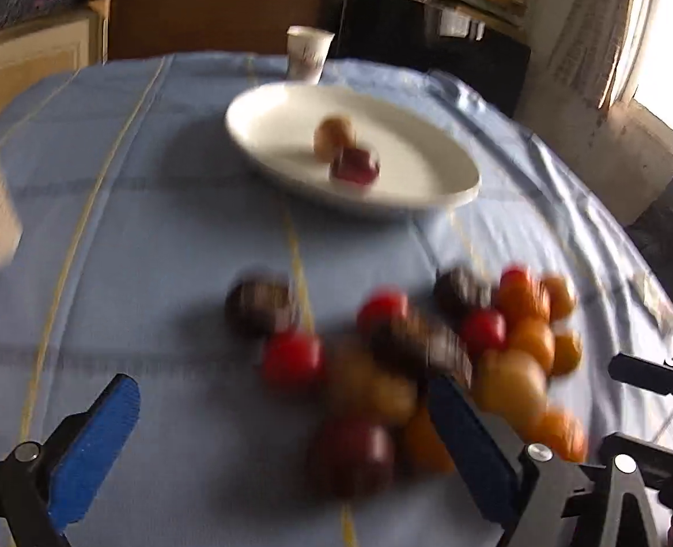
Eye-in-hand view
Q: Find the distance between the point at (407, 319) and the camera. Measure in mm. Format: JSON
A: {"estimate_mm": 172}
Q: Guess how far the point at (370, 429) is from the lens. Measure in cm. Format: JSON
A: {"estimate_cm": 13.8}
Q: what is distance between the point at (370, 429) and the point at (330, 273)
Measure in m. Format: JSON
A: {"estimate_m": 0.120}
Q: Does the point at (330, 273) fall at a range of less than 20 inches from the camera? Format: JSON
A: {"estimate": true}
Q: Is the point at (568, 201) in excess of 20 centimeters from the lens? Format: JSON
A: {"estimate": true}
